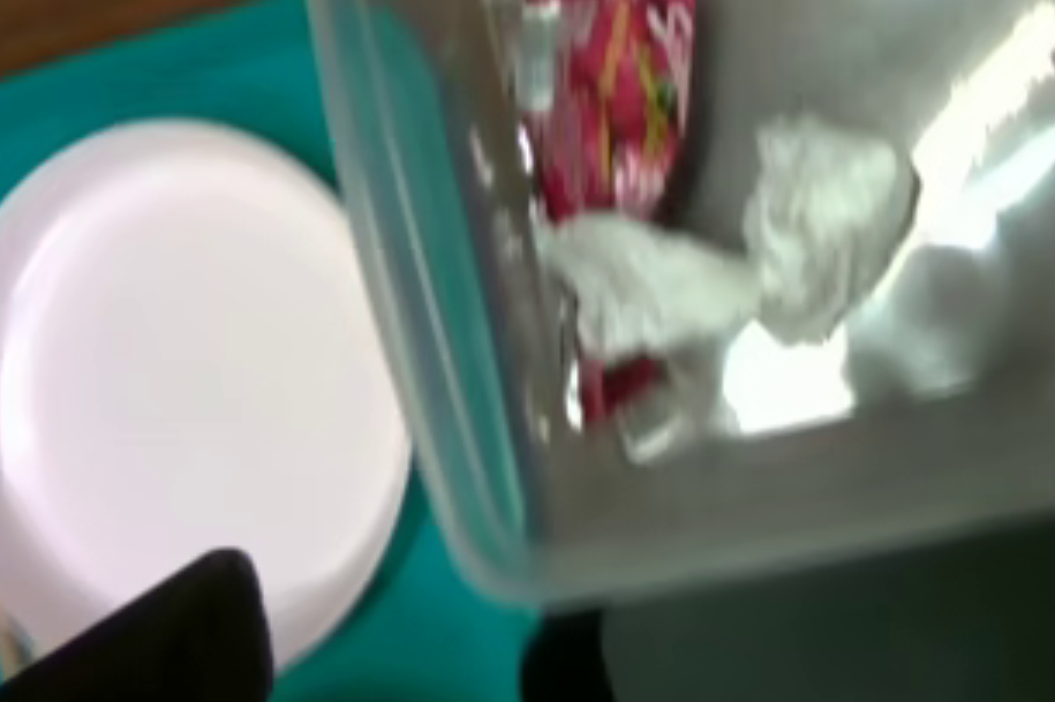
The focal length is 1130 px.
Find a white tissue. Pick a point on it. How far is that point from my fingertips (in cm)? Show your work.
Where the fingertips would meet: pixel (655, 615), depth ≈ 9.5 cm
White tissue: pixel (672, 295), depth ≈ 29.2 cm
Forward = object depth − fingertip depth = 29.2 − 9.5 = 19.7 cm
Right of the fingertips ≈ 0.4 cm
Down from the fingertips ≈ -1.1 cm
Total distance = √(forward² + right² + down²) = √(19.7² + 0.4² + (-1.1)²) = 19.7 cm
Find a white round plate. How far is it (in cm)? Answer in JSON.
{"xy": [164, 402], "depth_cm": 38.2}
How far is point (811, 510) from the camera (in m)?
0.245
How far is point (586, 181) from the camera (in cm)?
31.1
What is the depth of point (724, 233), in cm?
33.6
